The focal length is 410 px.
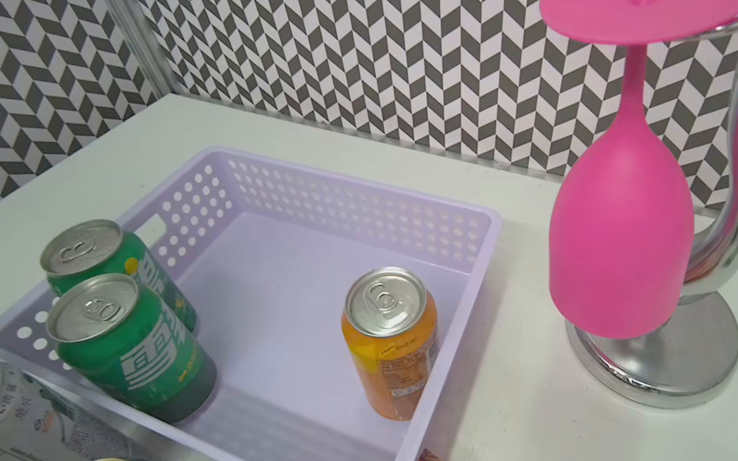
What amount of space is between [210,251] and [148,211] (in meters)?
0.067

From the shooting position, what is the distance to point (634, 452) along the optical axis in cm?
27.8

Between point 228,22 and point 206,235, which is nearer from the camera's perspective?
point 206,235

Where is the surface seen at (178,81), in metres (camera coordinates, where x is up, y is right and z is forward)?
(0.229, -0.311, 0.767)

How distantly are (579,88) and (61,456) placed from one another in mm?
522

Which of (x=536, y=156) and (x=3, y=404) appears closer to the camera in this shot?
(x=3, y=404)

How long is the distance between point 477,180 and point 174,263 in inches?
13.82

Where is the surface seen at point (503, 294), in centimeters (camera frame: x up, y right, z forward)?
(-6.0, 13.5, 39.1)

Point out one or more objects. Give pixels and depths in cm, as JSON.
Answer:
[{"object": "orange can", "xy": [388, 338], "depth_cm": 26.0}, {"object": "chrome stand", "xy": [654, 358], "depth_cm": 30.4}]

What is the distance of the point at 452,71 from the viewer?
0.503 metres

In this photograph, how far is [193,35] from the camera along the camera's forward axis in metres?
0.684

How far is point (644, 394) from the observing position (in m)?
0.292

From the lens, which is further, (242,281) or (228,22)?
(228,22)

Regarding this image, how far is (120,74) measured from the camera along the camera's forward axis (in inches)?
30.61

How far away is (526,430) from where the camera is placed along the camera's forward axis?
0.303 m

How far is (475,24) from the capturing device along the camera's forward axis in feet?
1.507

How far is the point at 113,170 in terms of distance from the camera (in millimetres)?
604

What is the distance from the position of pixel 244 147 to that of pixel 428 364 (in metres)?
0.437
